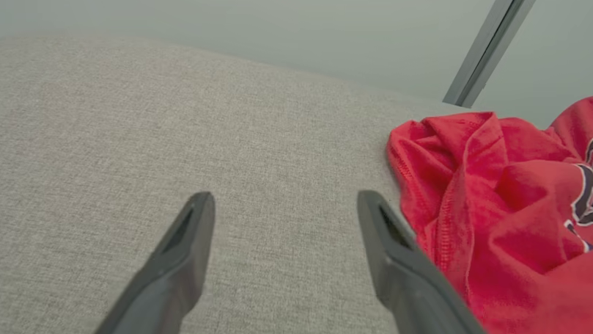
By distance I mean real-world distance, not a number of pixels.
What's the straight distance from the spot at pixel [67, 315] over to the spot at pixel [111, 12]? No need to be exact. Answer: ~26 inches
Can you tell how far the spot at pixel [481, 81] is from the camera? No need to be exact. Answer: ~27 inches
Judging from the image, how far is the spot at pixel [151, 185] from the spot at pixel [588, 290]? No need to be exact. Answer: ~10 inches
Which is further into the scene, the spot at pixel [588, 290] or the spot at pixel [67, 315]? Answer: The spot at pixel [588, 290]
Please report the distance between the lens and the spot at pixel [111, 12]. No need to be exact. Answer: ~26 inches
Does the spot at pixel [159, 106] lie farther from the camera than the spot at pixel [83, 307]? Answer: Yes
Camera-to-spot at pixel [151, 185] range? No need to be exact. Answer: ~8 inches
